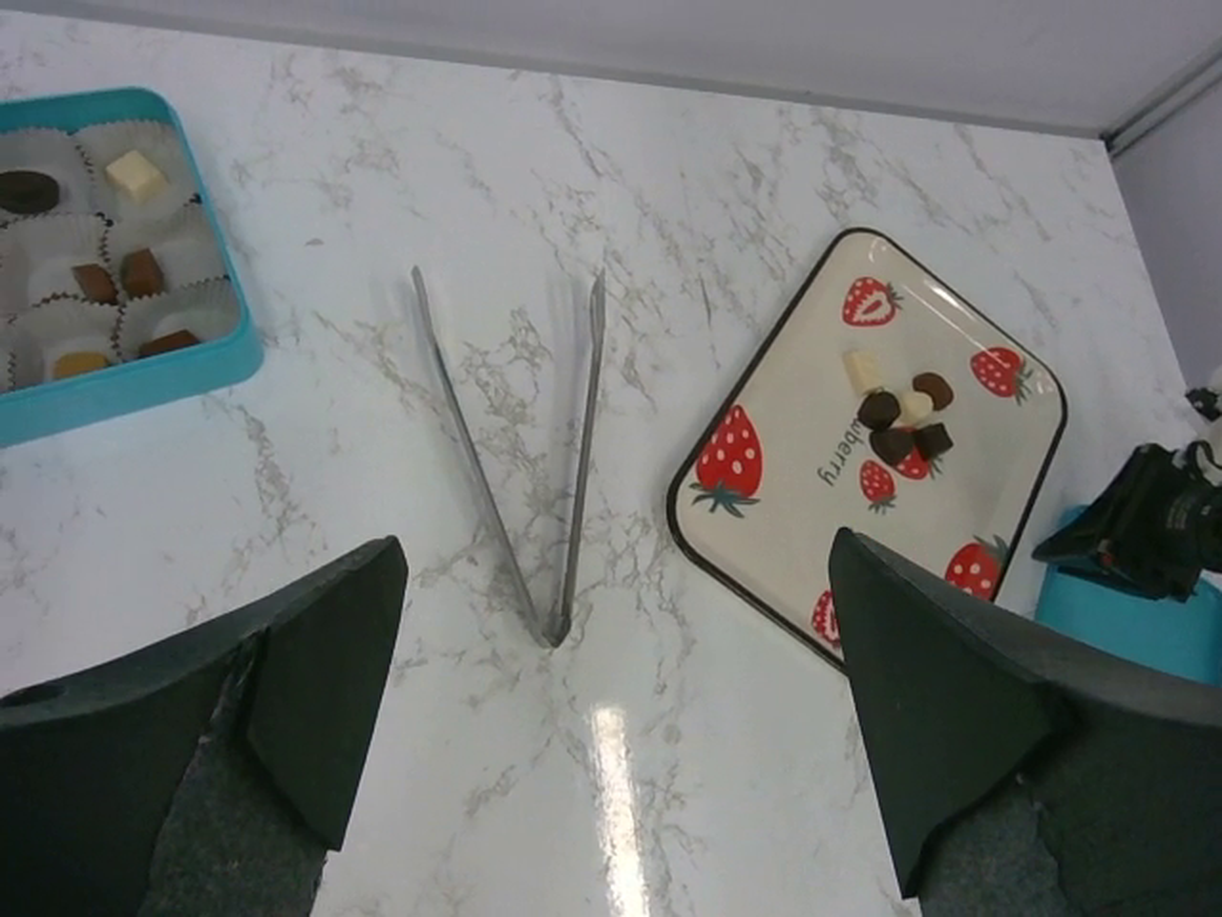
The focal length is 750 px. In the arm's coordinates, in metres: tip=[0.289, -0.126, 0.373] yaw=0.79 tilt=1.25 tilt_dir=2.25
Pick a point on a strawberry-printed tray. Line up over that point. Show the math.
Strawberry-printed tray: at (783, 469)
Spot straight below the gripper: (453, 678)
Error right in the picture ≈ 0.238 m
Error up in the picture ≈ 0.159 m
Picture right, in the arm's axes = (cos(yaw), sin(yaw)) = (cos(0.79), sin(0.79)) = (0.704, 0.710)
Picture up, in the arm's axes = (-sin(yaw), cos(yaw)) = (-0.710, 0.704)
Move = error right × picture right + error up × picture up = 0.238 × (0.704, 0.710) + 0.159 × (-0.710, 0.704) = (0.055, 0.281) m
Target = tip + move = (0.289, -0.126) + (0.055, 0.281) = (0.344, 0.155) m
Length of the move = √(0.055² + 0.281²) = 0.286 m
Lined up before moving (within 0.02 m)? 0.286 ≥ 0.02, so no
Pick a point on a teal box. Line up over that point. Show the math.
Teal box: at (48, 409)
Spot straight below the gripper: (453, 678)
Error right in the picture ≈ -0.238 m
Error up in the picture ≈ 0.138 m
Picture right, in the arm's axes = (cos(yaw), sin(yaw)) = (cos(0.79), sin(0.79)) = (0.704, 0.710)
Picture up, in the arm's axes = (-sin(yaw), cos(yaw)) = (-0.710, 0.704)
Move = error right × picture right + error up × picture up = -0.238 × (0.704, 0.710) + 0.138 × (-0.710, 0.704) = (-0.266, -0.072) m
Target = tip + move = (0.289, -0.126) + (-0.266, -0.072) = (0.023, -0.198) m
Length of the move = √((-0.266)² + (-0.072)²) = 0.276 m
Lined up before moving (within 0.02 m)? 0.276 ≥ 0.02, so no
